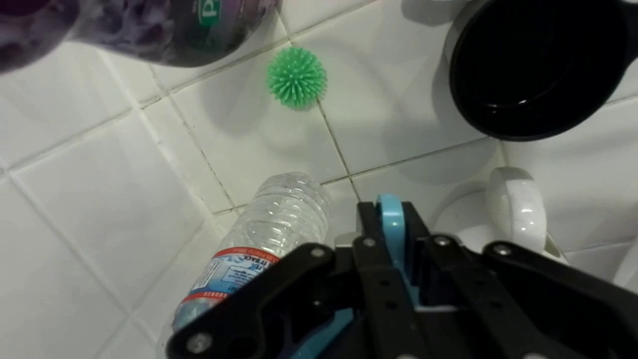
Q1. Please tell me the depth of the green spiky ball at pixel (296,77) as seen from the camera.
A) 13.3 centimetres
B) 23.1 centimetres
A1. B) 23.1 centimetres

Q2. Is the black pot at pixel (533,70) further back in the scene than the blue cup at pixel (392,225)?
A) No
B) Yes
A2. B) Yes

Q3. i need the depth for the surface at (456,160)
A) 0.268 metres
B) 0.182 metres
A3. A) 0.268 metres

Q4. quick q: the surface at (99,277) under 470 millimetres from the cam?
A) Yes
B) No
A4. A) Yes

